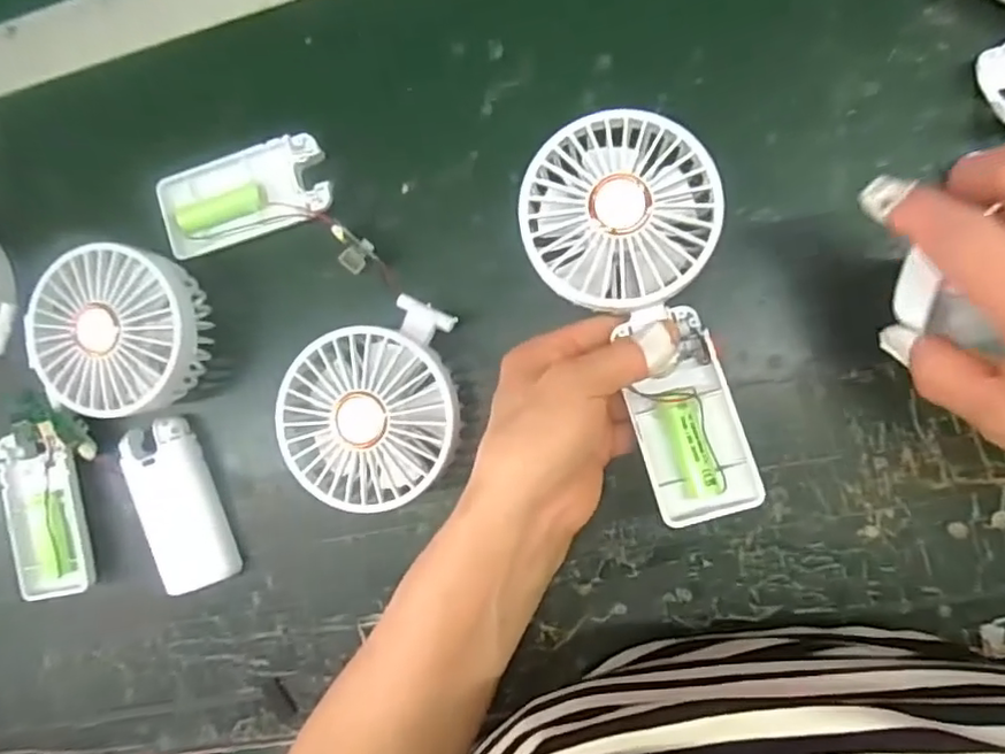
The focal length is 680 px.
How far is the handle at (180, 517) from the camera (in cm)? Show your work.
Opposite edges: (152, 422), (212, 585)
Actual size: about 9.5 cm
Size in pixels = sqrt((212 - 152)^2 + (585 - 422)^2) = 174 px
Distance from the camera = focal length * actual size / size in pixels = 680 * 9.5 / 174 = 37.1 cm
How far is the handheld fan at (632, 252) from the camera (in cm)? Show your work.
Opposite edges: (597, 113), (699, 524)
Actual size: about 18.9 cm
Size in pixels = sqrt((699 - 597)^2 + (524 - 113)^2) = 423 px
Distance from the camera = focal length * actual size / size in pixels = 680 * 18.9 / 423 = 30.4 cm
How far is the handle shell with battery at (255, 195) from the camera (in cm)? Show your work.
Opposite edges: (160, 212), (324, 158)
Actual size: about 9.2 cm
Size in pixels = sqrt((324 - 160)^2 + (212 - 158)^2) = 173 px
Distance from the camera = focal length * actual size / size in pixels = 680 * 9.2 / 173 = 36.2 cm
